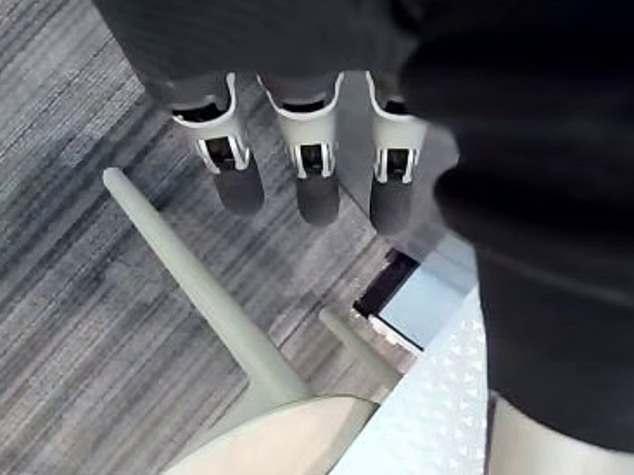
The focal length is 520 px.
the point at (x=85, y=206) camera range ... 625 mm
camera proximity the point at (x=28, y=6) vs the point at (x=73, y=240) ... the point at (x=28, y=6)
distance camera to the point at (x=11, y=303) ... 615 mm
